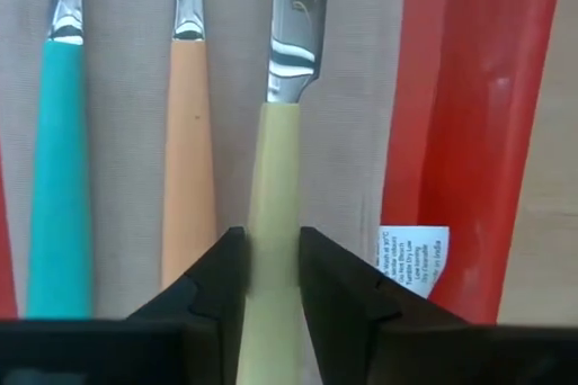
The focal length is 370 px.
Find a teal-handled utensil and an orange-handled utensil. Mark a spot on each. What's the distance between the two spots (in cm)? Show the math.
Teal-handled utensil: at (62, 160), depth ≈ 10.7 cm
Orange-handled utensil: at (189, 149), depth ≈ 11.1 cm
Offset in the image plane ≈ 3.7 cm
Depth offset = 11.1 - 10.7 = 0.4 cm
Total distance = √(offset in the image plane² + depth offset²) = √(3.7² + 0.4²) = 3.7 cm
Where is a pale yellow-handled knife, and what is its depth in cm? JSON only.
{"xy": [274, 137], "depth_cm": 10.8}
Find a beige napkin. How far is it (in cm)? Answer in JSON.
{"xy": [125, 126], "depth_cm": 11.2}
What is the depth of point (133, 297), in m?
0.123
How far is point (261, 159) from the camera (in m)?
0.110
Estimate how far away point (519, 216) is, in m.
0.139
